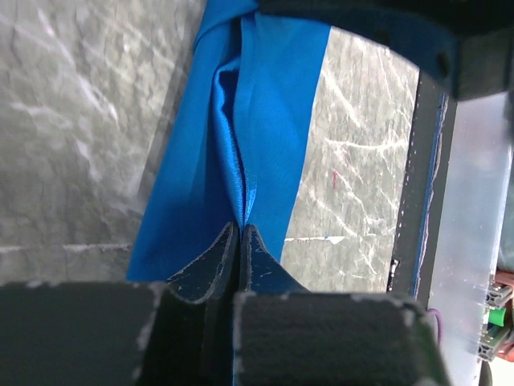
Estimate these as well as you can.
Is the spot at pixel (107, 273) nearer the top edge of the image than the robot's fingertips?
No
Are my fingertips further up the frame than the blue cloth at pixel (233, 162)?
No
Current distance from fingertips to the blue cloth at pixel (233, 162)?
Approx. 35 mm
